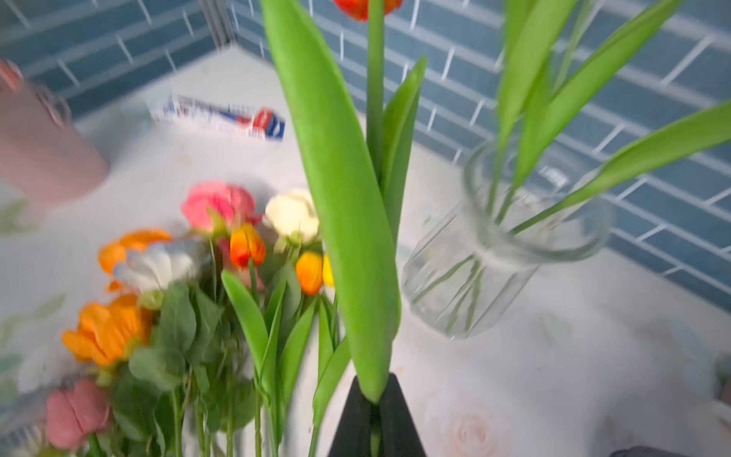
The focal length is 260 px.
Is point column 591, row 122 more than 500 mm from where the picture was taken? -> No.
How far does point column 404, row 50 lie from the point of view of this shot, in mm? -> 399 mm, roughly.
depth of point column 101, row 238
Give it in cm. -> Roughly 33.1 cm from the viewpoint.
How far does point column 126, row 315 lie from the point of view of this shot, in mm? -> The depth is 235 mm.
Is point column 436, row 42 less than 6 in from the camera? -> No.
